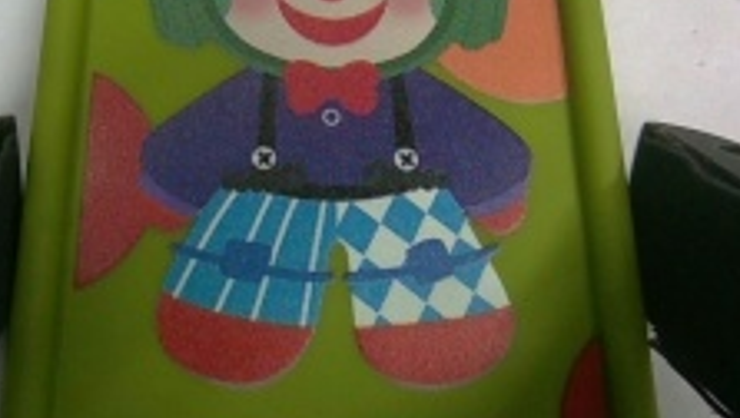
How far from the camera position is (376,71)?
8.9 cm

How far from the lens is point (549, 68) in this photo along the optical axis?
0.093 m

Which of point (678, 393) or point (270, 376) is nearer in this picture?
point (270, 376)

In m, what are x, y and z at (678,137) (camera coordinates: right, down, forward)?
(0.034, -0.008, 0.087)

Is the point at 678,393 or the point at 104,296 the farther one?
the point at 678,393

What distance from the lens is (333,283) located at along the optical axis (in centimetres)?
8.3

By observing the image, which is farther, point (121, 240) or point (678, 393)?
point (678, 393)

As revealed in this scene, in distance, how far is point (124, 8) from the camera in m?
0.085

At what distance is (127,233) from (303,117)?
0.081 ft

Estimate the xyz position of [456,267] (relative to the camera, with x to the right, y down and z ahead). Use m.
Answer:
(0.009, 0.006, 0.085)

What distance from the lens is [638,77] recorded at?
11.3cm

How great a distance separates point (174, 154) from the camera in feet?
0.272

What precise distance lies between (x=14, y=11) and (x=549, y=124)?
0.255 feet

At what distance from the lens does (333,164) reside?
85mm

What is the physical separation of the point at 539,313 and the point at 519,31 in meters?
0.035

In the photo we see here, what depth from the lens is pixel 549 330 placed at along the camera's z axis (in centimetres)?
8.6
